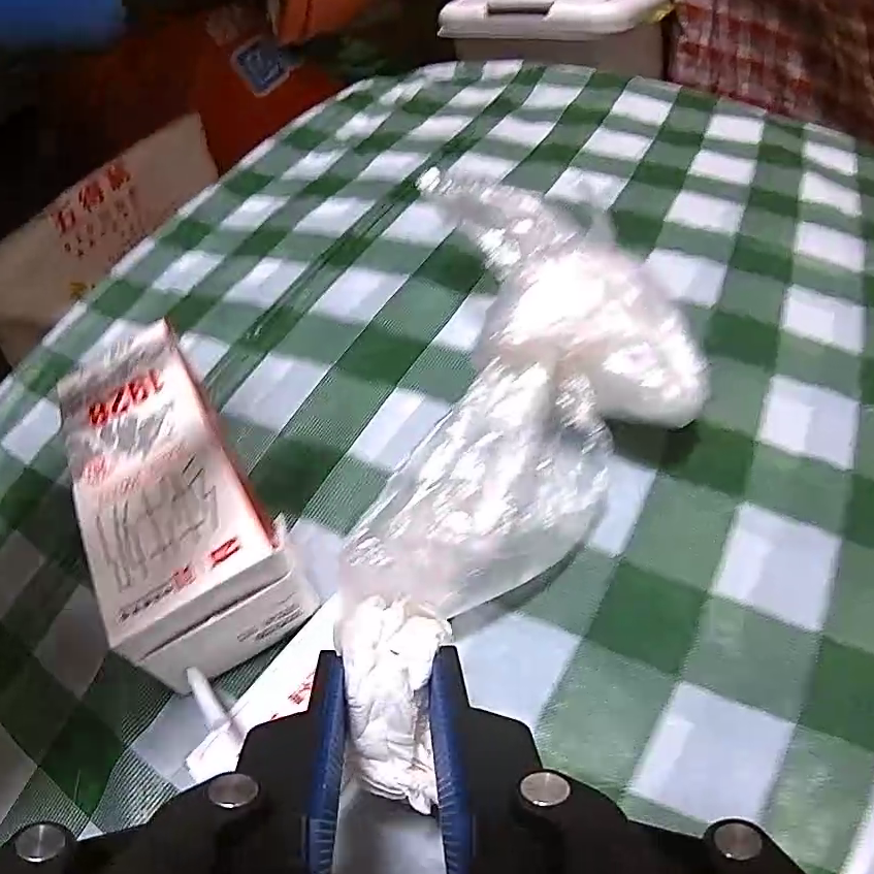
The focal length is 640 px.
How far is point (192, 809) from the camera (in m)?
0.07
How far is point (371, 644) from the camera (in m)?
0.13
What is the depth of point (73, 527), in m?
0.22
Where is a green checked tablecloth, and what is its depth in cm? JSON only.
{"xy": [800, 564], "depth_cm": 14.8}
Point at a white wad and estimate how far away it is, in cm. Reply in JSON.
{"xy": [392, 719], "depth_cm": 11.8}
